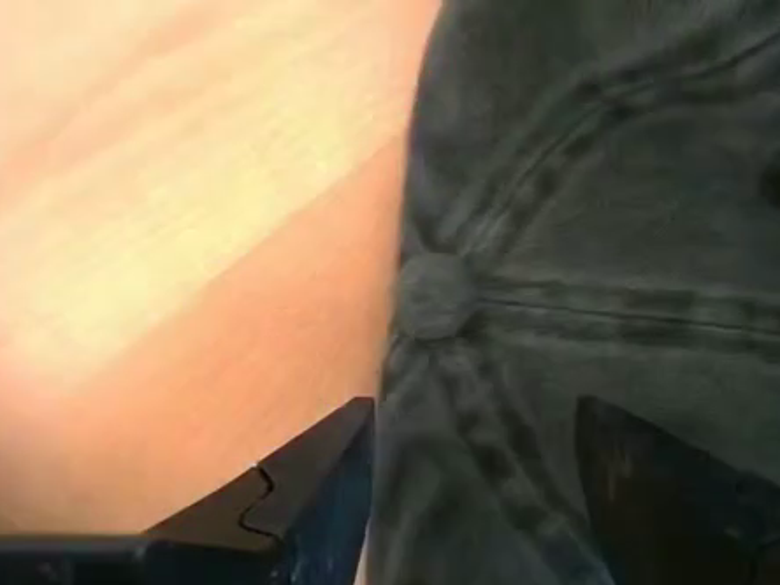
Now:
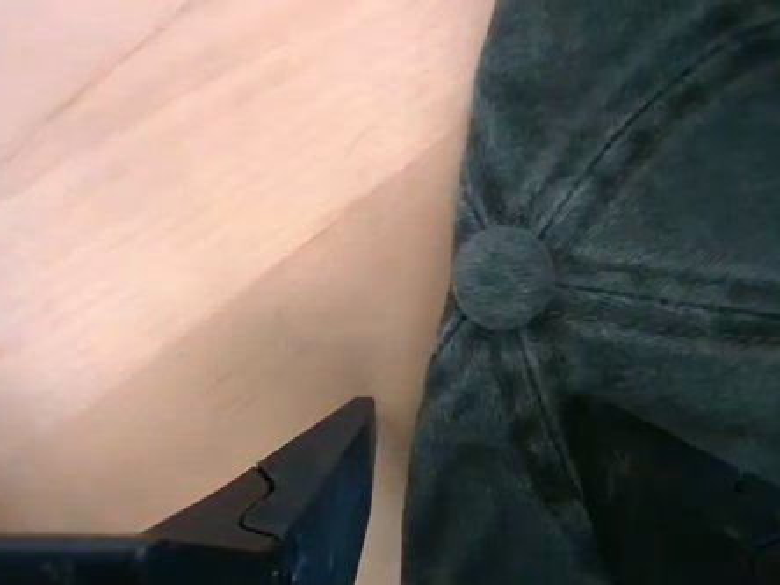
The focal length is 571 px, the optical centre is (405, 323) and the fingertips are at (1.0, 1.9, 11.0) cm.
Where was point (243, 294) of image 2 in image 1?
[200, 293]
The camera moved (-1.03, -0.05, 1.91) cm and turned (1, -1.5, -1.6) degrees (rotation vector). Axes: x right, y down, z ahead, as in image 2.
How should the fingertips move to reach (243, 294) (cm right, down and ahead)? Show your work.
In image 1: (200, 293)
Lens distortion: small
With the camera's turn undone = (200, 293) rotated by (-1, 1.5, 1.6) degrees = (218, 298)
Parallax in x = 218 − 243 = -25 px
Pixels from centre = 218 − 405 = -187 px
Depth = (focal length × move right − pixels from centre × move ahead) ÷ parallax = (571 × (-1.03) − (-187) × 1.91) ÷ (-25) = (-588.13 − (-357.17)) ÷ (-25) = -230.96 ÷ (-25) = 9.2 cm
Right of the camera = (x − centre x) × depth ÷ focal length = (243 − 405) × 9.2 ÷ 571 = -2.6 cm
Down from the camera = (y − centre y) × depth ÷ focal length = (294 − 323) × 9.2 ÷ 571 = -0.5 cm
From the fingertips = (right, down, depth) − fingertips = (-2.6, -0.5, 9.2) − (1.0, 1.9, 11.0) = (-3.6, -2.4, -1.8) cm
Is that point where the fingertips would close? no
